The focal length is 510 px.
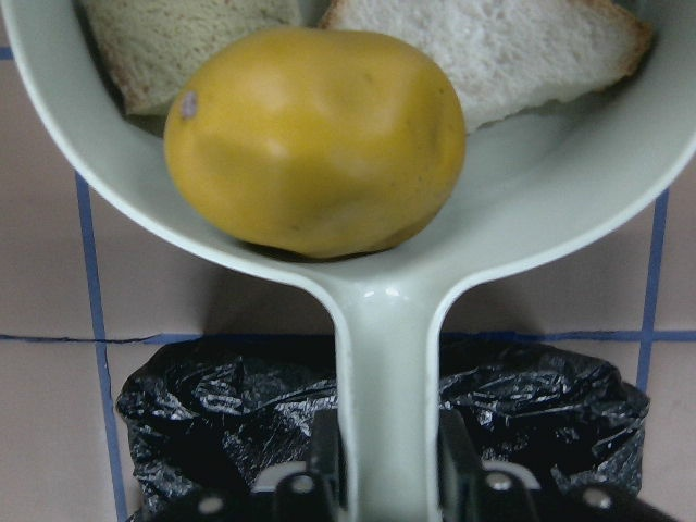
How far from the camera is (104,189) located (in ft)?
0.448

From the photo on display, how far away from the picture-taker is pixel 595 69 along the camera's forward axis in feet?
0.598

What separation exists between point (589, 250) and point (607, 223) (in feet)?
0.998

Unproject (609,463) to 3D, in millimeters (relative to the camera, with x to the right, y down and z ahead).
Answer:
(172, 135, 335)

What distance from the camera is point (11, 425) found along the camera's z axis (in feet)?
1.517

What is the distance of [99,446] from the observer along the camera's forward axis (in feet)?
1.524

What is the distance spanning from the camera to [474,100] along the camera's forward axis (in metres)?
0.189

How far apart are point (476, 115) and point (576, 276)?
0.282 meters

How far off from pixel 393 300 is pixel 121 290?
359mm

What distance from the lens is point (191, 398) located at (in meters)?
0.334

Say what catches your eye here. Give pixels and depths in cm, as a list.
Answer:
- yellow-brown potato (317, 143): 12.6 cm

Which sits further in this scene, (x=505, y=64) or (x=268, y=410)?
(x=268, y=410)

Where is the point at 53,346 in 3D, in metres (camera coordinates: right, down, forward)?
(-0.263, 0.076, 0.447)

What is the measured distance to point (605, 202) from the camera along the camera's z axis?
15.2 centimetres

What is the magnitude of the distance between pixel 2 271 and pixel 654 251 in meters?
0.551

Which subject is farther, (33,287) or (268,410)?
(33,287)

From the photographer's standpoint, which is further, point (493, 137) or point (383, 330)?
point (493, 137)

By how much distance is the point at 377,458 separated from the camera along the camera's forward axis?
0.139 m
